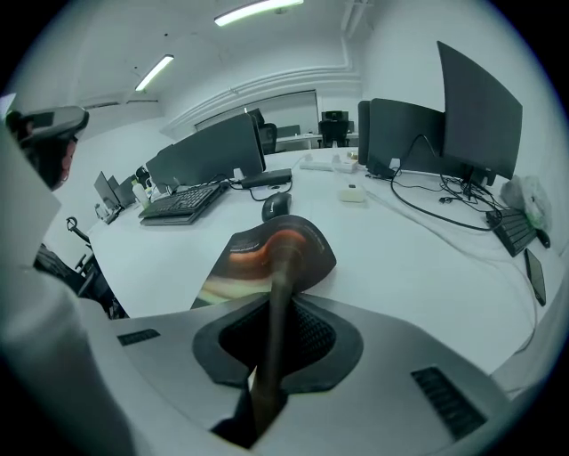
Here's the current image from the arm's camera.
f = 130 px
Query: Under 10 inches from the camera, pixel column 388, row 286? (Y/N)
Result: Y.
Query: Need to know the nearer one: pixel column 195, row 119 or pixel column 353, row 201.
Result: Pixel column 353, row 201.
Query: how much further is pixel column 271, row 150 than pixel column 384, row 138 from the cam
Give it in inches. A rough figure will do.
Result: About 29 inches.
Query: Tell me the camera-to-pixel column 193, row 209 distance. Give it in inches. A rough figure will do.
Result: About 13 inches.
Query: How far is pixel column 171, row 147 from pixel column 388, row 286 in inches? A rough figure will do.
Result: About 36 inches.
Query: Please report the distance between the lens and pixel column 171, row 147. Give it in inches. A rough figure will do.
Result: About 20 inches.
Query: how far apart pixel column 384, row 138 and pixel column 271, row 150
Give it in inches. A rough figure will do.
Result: About 37 inches.
